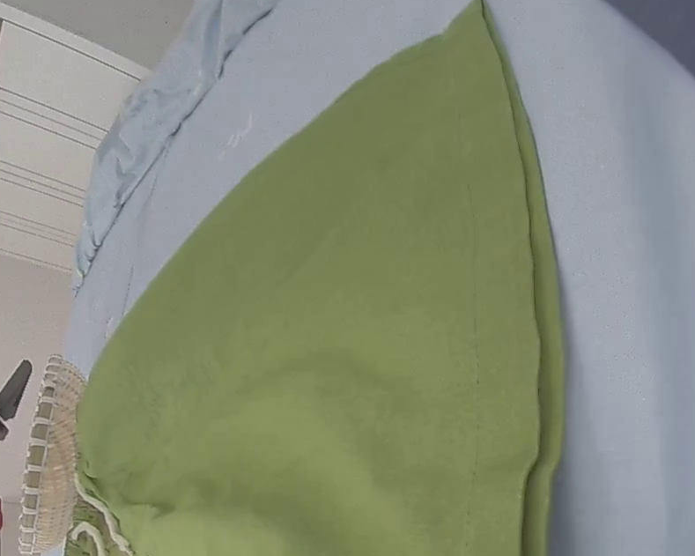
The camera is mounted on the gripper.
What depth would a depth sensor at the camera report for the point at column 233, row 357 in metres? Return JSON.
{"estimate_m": 0.243}
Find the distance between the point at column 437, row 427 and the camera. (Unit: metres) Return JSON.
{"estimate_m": 0.129}
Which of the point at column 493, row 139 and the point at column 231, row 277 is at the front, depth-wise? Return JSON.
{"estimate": "point at column 493, row 139"}
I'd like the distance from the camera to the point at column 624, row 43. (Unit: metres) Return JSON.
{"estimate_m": 0.129}
